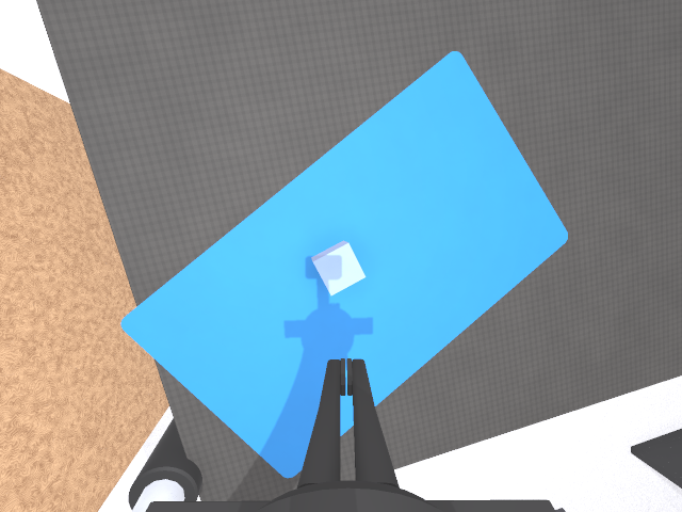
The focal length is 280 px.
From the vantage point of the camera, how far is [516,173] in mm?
435

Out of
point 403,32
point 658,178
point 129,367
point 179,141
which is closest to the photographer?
point 179,141

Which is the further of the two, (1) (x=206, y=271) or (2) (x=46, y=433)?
(2) (x=46, y=433)

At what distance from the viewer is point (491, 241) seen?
44.4 centimetres

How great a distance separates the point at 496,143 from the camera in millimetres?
424

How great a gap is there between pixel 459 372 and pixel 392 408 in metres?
0.125

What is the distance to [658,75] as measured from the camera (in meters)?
0.454

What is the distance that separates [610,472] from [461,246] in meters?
1.927

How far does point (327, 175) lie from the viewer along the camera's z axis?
0.392 m

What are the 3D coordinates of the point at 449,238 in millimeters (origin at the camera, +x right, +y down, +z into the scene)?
(165, -27, 432)

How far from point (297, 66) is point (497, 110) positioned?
0.294 m

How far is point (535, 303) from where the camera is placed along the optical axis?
0.474m

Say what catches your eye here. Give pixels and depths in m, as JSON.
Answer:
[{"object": "block", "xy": [338, 267], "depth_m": 0.369}]

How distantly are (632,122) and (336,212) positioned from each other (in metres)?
0.505

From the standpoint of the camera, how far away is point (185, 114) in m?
0.358

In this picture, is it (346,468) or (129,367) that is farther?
(129,367)

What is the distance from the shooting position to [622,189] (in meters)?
0.471

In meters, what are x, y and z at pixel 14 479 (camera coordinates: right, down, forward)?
(-0.465, 0.318, 0.404)
